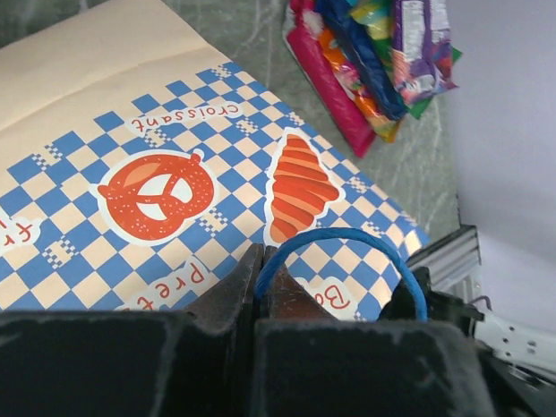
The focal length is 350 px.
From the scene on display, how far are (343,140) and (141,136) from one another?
0.40 m

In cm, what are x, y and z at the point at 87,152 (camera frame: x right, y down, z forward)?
(-9.5, -2.8, 17.5)

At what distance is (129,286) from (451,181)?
70.6 centimetres

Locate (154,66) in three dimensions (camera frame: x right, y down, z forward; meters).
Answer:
(-0.075, -0.086, 0.212)

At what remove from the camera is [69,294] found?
0.14m

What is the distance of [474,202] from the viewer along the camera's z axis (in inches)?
29.48

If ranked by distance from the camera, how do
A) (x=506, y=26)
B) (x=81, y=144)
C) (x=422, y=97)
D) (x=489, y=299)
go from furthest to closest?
(x=489, y=299)
(x=506, y=26)
(x=422, y=97)
(x=81, y=144)

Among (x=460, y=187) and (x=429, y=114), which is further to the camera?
(x=460, y=187)

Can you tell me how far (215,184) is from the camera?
0.18 meters

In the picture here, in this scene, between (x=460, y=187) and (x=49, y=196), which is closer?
(x=49, y=196)

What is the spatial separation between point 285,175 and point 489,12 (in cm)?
66.4

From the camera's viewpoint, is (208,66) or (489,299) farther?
(489,299)

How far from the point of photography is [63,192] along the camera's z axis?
16.3cm

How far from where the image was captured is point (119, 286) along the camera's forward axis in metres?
0.15

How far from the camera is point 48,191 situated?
6.38 inches

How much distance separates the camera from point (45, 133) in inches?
6.87

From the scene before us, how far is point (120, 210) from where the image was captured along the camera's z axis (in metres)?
0.17

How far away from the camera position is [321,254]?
17.9 centimetres

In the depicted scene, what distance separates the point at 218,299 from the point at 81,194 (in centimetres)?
11.4

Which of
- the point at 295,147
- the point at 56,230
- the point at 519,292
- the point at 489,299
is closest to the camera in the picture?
the point at 56,230

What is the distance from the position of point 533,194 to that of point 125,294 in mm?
744

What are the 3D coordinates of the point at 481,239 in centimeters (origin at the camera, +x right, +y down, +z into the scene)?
(44.7, 6.8, 76.2)

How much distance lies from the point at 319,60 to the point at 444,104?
1.163 feet
